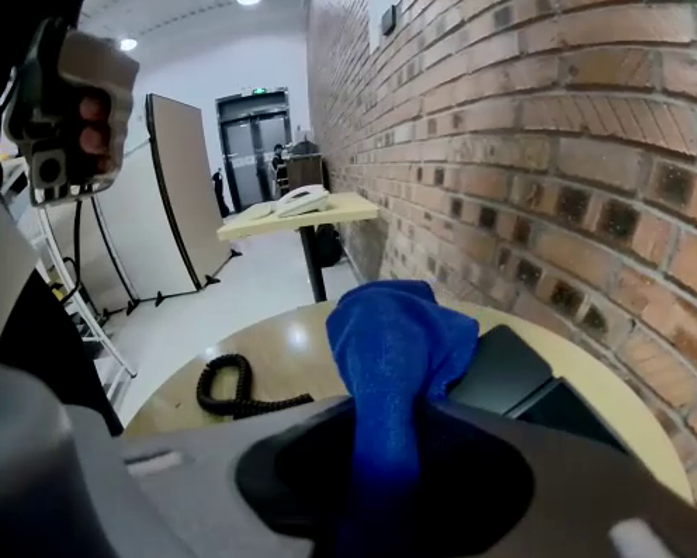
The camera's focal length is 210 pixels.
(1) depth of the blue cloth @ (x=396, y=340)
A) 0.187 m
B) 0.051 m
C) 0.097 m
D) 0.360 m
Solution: C
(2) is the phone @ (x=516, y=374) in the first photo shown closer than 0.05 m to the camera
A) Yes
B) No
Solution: B
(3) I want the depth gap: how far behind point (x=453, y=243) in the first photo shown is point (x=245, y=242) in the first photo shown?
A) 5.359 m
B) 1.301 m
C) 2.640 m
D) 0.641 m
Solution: C
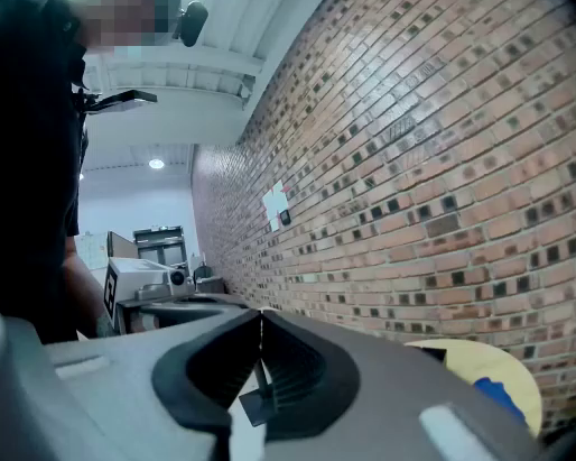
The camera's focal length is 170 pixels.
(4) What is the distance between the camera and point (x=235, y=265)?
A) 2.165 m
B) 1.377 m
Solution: A
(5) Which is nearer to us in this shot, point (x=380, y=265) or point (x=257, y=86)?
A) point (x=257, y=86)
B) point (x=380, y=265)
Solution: B
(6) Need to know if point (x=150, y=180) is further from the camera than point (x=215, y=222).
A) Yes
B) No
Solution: A
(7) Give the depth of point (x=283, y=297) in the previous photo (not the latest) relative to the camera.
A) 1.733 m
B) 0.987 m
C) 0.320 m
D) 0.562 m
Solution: A
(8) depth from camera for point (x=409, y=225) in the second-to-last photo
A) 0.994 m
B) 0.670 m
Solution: B
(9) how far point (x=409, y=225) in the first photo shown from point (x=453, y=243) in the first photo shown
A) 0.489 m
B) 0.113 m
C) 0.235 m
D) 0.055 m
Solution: C
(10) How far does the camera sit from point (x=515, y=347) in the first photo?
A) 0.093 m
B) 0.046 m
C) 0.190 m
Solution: A
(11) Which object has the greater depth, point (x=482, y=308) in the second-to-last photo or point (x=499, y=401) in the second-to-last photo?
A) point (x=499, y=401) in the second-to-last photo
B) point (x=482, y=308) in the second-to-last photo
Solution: B
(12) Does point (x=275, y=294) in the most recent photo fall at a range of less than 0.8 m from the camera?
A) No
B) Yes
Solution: A
